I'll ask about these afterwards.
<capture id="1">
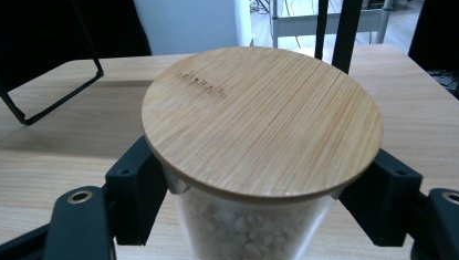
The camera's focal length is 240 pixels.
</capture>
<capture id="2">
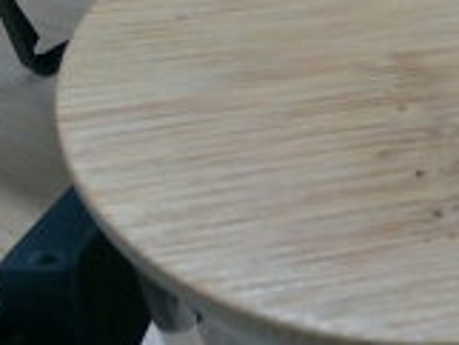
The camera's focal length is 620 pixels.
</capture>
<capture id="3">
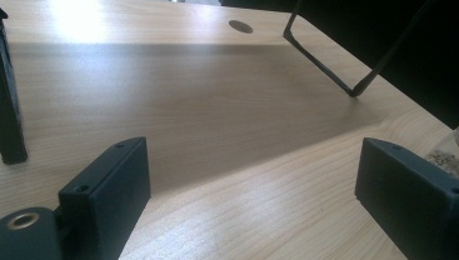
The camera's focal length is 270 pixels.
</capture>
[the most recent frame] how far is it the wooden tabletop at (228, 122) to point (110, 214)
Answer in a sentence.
From the wooden tabletop at (228, 122) to point (110, 214) it is 8.9 inches.
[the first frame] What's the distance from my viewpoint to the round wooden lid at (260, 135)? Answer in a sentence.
The scene depth at the round wooden lid at (260, 135) is 2.3 inches.
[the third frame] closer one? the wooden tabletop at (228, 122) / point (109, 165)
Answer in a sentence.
Comparing the wooden tabletop at (228, 122) and point (109, 165), the smaller distance from the camera belongs to point (109, 165).
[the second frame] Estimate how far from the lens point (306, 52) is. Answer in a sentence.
The scene depth at point (306, 52) is 2.8 inches.
